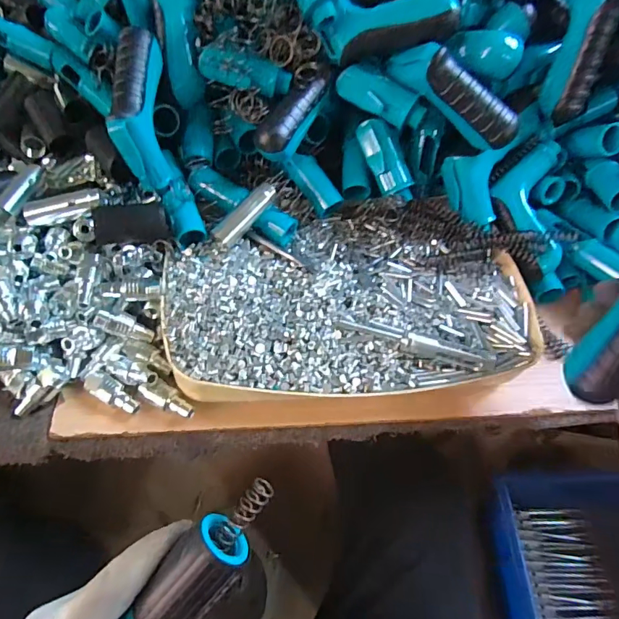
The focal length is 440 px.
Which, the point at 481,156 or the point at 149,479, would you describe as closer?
the point at 481,156

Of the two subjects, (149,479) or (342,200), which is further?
(149,479)

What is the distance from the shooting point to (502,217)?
0.48 metres

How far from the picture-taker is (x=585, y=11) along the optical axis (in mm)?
412

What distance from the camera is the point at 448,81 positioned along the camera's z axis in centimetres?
40.8

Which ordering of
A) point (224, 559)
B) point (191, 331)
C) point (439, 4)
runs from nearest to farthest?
point (224, 559) < point (191, 331) < point (439, 4)

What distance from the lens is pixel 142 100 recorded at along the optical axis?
1.276 feet

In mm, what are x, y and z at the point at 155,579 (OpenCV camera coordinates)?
(-80, 140, 219)

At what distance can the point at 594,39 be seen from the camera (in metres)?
0.42

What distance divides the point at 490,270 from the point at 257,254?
232 mm

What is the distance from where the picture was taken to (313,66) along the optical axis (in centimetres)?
40.9

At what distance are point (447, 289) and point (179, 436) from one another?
0.920ft

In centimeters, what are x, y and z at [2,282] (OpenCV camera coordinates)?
(-26.1, -2.2, 35.5)

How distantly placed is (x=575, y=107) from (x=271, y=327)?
363 mm

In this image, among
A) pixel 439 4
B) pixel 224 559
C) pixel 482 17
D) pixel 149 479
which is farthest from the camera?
pixel 149 479

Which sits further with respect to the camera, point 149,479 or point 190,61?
point 149,479

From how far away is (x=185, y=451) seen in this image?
0.37 meters

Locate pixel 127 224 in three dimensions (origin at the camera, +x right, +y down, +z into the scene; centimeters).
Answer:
(-16.4, -7.5, 38.4)

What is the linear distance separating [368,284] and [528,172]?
0.22m

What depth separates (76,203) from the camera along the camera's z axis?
391 mm

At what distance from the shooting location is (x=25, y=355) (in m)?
0.35

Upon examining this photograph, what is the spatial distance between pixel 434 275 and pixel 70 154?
1.396 ft

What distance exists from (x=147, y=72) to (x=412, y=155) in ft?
0.89
